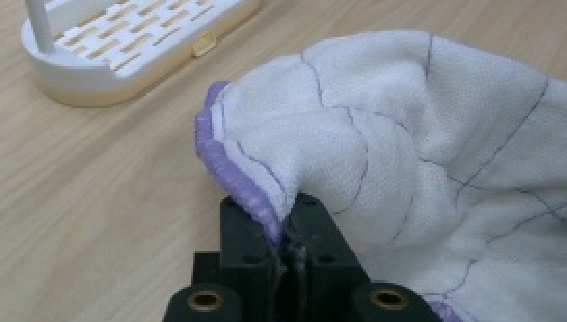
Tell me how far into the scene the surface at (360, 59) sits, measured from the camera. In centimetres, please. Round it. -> 16 centimetres.
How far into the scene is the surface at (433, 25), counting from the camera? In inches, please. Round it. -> 13 inches.
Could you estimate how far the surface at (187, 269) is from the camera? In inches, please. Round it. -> 7 inches.
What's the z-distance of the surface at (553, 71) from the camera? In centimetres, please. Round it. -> 30 centimetres.
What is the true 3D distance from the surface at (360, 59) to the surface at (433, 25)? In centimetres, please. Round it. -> 18 centimetres.
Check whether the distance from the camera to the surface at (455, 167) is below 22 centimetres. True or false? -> True.
